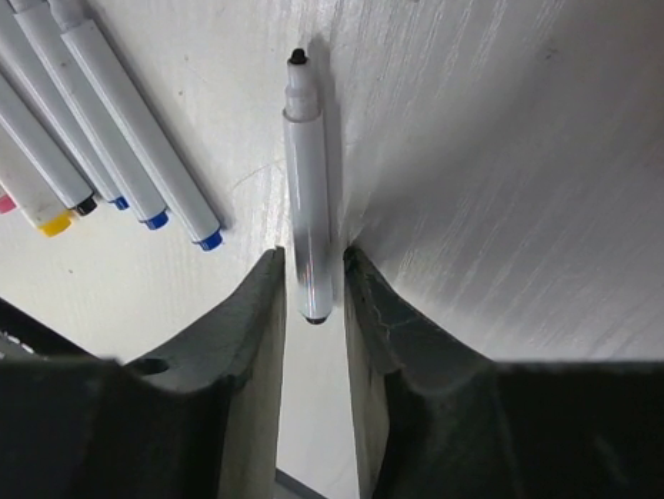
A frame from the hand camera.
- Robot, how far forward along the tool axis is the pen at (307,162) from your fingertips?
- 0.2 inches or so.
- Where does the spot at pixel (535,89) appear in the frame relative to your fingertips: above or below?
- In the frame, the spot at pixel (535,89) is above the fingertips.
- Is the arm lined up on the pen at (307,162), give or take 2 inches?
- Yes
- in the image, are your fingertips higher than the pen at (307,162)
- No.
